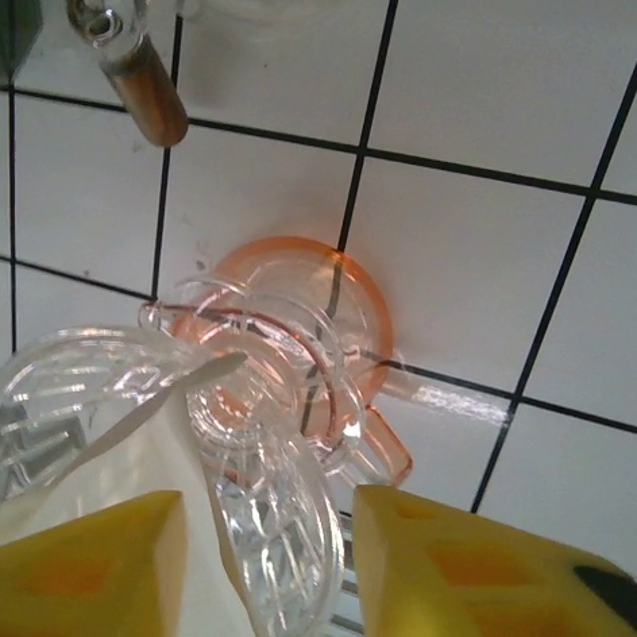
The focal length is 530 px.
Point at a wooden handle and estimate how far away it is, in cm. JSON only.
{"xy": [141, 80], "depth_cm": 19.0}
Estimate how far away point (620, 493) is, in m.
0.26
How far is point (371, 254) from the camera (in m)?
0.26
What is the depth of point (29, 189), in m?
0.31
